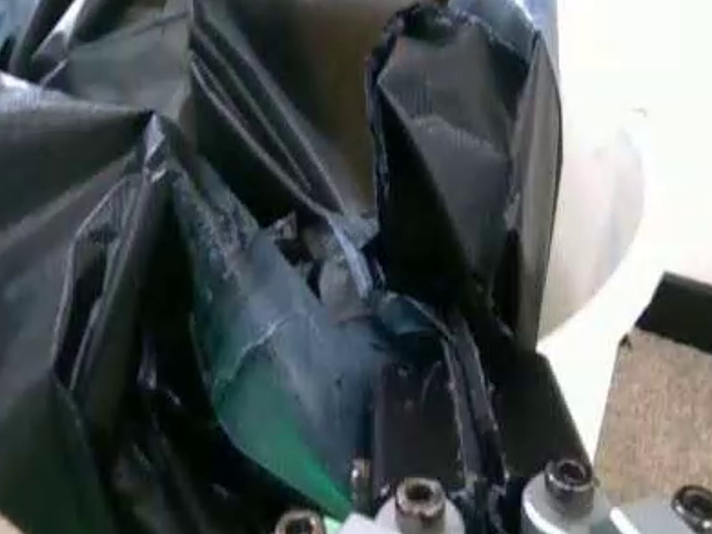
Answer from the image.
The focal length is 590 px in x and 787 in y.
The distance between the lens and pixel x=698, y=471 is 44.8 cm.
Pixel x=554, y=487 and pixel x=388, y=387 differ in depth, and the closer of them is pixel x=554, y=487.
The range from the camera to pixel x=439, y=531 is 8.6 cm.
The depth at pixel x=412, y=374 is 11.9 cm.
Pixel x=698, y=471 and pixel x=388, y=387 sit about 43.8 cm from each other.
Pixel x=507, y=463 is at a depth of 9.6 cm.
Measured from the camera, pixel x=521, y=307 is 12.1 cm away.
